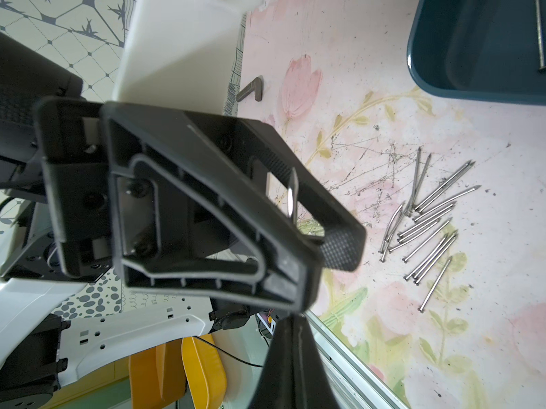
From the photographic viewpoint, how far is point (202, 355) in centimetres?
74.6

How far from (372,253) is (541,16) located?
0.900 feet

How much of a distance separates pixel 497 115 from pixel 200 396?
0.977 m

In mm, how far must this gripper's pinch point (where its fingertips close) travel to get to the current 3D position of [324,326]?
355

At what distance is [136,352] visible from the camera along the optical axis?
0.380 m

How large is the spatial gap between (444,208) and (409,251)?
2.55 inches

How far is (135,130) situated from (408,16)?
34.4cm

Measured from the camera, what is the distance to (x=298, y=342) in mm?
78

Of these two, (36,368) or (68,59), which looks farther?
(68,59)

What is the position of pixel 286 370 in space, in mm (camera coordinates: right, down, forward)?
(4, 44, 66)

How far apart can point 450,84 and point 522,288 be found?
199 millimetres

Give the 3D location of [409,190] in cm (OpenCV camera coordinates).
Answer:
(17.3, -1.7, 27.7)

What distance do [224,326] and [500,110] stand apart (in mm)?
501

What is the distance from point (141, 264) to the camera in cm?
9.1

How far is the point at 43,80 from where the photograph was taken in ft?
0.420

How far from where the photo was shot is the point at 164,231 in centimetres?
9.4

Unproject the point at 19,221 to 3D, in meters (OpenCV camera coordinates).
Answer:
(-0.201, 0.013, 0.199)

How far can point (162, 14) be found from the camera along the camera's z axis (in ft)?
0.298

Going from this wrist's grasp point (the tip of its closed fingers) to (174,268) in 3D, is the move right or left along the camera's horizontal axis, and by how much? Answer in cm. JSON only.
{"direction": "left", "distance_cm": 4.4}

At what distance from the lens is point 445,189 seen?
24.3 centimetres

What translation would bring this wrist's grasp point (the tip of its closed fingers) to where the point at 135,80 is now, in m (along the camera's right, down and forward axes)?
(-0.063, -0.096, 0.000)

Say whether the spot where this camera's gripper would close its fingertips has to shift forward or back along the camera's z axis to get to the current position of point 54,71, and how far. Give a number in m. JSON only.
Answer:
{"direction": "forward", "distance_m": 0.038}

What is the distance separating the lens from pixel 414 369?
0.281 m

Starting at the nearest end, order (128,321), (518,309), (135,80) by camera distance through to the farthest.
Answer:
1. (135,80)
2. (518,309)
3. (128,321)

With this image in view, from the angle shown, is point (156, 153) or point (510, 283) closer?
point (156, 153)

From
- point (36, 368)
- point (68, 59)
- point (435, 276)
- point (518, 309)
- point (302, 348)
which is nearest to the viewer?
point (302, 348)
